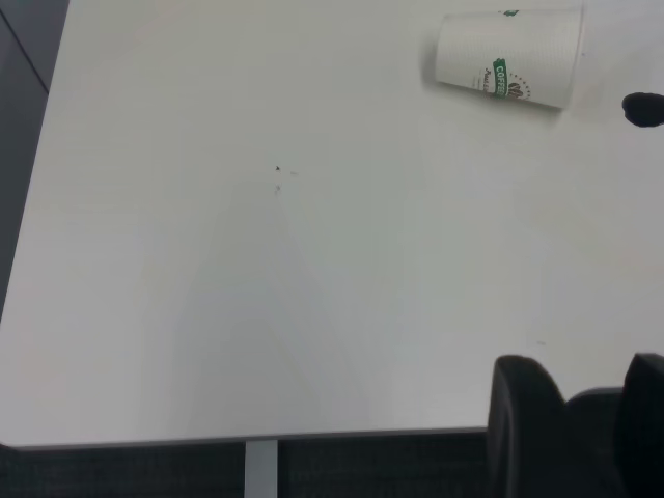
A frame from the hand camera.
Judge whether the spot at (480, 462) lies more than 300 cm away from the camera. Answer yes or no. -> no
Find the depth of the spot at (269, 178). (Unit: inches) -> about 21.8 in
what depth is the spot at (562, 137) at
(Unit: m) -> about 0.572 m
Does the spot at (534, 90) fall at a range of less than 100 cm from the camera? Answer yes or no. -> yes
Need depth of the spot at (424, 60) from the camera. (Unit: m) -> about 0.615 m
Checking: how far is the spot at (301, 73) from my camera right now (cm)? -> about 60.9 cm
